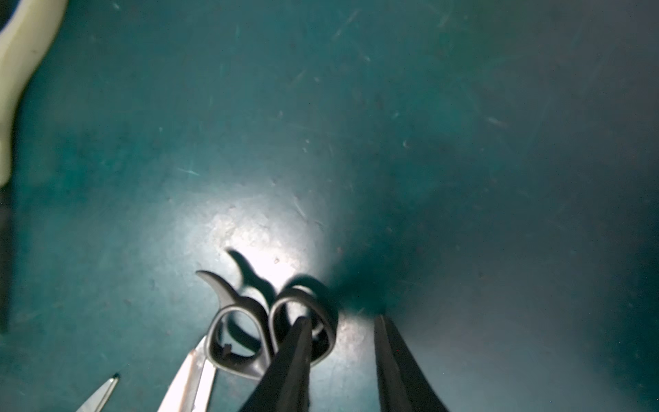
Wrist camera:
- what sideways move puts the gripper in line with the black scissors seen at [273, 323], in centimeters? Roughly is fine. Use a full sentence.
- For the fingers to line up with the black scissors seen at [273, 323], the hand should shift 3 centimeters left.
